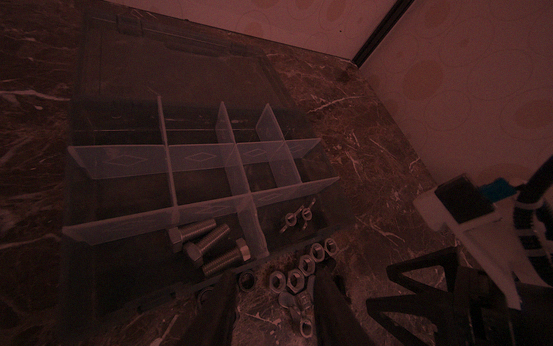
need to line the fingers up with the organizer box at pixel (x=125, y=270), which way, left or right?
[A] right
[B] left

B

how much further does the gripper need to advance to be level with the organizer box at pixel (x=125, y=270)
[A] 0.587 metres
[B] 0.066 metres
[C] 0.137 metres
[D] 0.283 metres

B

